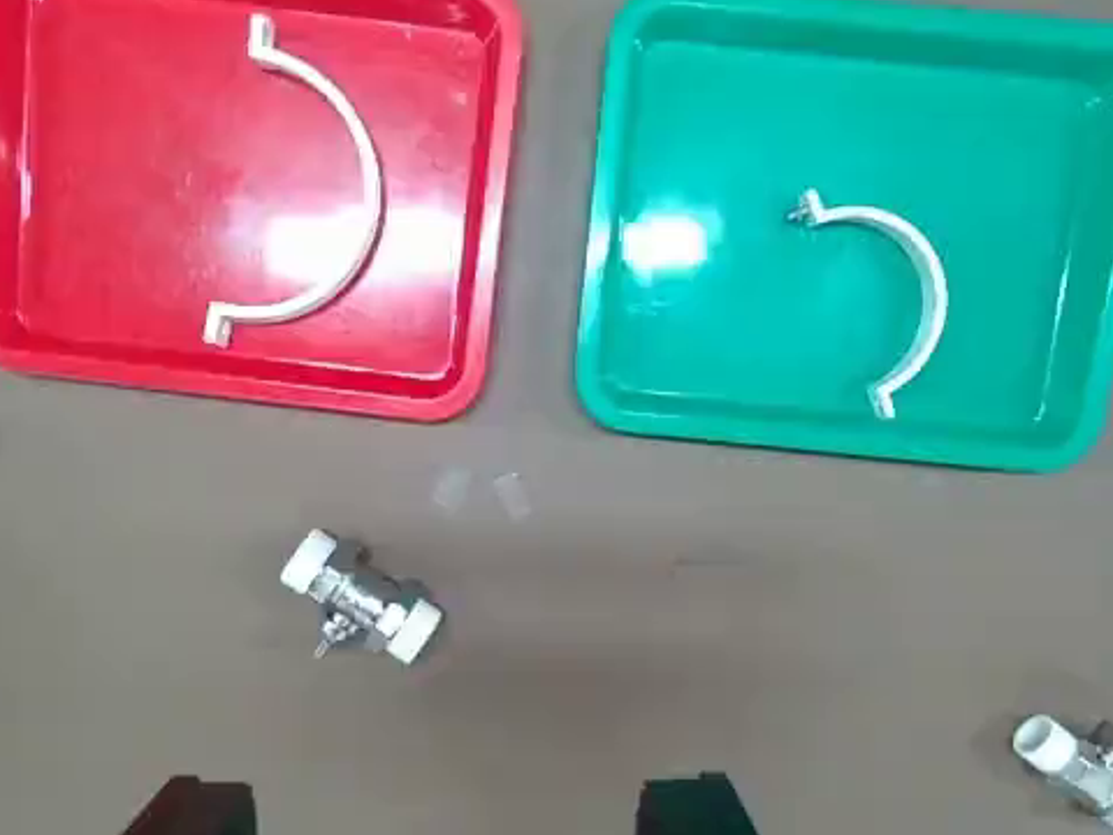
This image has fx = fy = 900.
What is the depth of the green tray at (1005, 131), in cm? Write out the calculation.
Real span ≈ 26.2 cm
Edges: (849, 454), (893, 6)
Apparent span = √((893 - 849)² + (454 - 6)²) = 450 px
Distance from the camera = focal length × real span / apparent span = 900 × 26.2 / 450 = 52.4 cm
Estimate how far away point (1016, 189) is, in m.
0.56
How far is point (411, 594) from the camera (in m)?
0.58
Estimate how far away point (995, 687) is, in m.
0.61
